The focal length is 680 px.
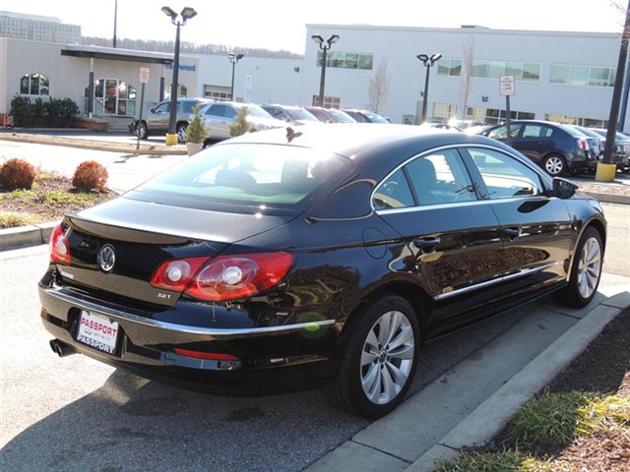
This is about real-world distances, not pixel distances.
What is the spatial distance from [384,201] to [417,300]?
66cm

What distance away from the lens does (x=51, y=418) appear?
3.80 m

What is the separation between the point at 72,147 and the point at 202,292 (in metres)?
19.9

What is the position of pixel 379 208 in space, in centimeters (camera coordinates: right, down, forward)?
(37, -16, 395)

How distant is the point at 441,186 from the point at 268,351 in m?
1.85

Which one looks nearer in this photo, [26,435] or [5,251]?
[26,435]

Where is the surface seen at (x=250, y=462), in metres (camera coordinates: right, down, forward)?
(-0.32, 1.14, 3.43)

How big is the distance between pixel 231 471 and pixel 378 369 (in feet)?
3.28

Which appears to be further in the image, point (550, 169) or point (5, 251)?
point (550, 169)

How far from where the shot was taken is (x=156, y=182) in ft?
14.5

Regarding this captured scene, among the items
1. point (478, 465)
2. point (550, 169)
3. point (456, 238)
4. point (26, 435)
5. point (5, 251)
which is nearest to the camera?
point (478, 465)

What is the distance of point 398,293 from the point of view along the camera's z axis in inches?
158

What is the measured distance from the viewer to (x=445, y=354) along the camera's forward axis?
5066 mm

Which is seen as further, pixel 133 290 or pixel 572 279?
pixel 572 279

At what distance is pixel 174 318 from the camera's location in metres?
3.29

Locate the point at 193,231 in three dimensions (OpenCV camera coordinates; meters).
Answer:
(-0.62, -0.02, 3.45)

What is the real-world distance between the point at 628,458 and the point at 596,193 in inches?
538

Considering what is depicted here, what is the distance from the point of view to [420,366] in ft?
15.8

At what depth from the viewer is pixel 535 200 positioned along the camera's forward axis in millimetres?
5359

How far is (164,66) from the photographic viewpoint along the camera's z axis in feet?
122

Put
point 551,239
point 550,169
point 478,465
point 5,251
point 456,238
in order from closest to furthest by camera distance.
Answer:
point 478,465 → point 456,238 → point 551,239 → point 5,251 → point 550,169

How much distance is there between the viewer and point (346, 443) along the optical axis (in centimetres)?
365

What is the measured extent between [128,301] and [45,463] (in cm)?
87
